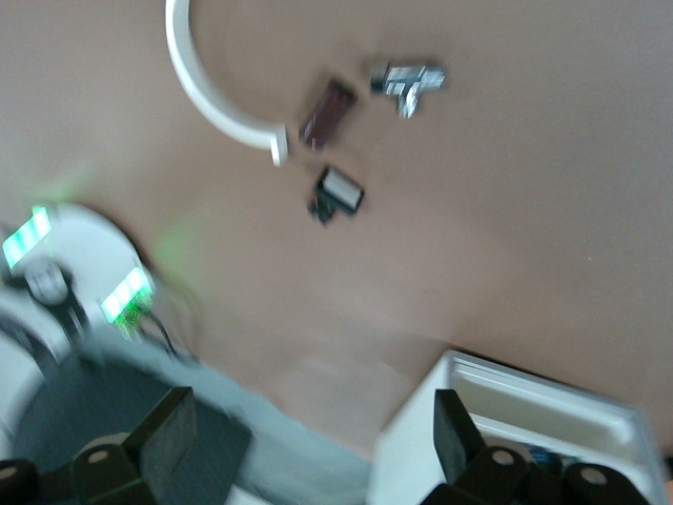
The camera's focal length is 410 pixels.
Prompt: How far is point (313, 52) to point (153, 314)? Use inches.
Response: 22.0

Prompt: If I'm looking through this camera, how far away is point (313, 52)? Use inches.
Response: 13.7

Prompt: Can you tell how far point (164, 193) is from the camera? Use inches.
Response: 20.1

